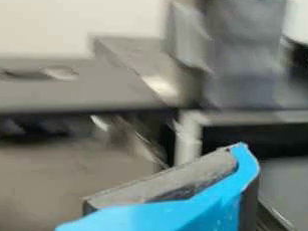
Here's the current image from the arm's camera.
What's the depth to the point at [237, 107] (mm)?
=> 431
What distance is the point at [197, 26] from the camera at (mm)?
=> 392
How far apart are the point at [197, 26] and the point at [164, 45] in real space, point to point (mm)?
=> 42
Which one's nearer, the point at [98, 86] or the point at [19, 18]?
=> point at [98, 86]
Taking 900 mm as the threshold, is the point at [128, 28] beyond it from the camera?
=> yes
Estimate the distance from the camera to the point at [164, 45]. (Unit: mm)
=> 419
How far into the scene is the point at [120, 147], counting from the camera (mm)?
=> 404
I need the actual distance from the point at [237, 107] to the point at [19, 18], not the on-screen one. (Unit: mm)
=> 948
